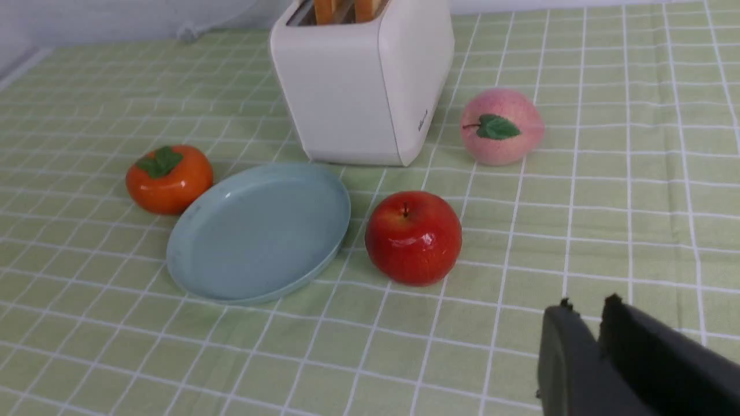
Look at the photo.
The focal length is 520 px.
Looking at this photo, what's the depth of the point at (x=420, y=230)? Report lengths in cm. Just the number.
40.6
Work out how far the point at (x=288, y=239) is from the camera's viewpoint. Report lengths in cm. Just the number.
52.2
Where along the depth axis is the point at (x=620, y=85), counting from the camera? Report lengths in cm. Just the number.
58.4
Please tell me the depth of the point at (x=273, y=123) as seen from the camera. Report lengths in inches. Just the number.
26.8
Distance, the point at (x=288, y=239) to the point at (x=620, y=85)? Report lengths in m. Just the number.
0.399
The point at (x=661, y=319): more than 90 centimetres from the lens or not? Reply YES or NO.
NO.
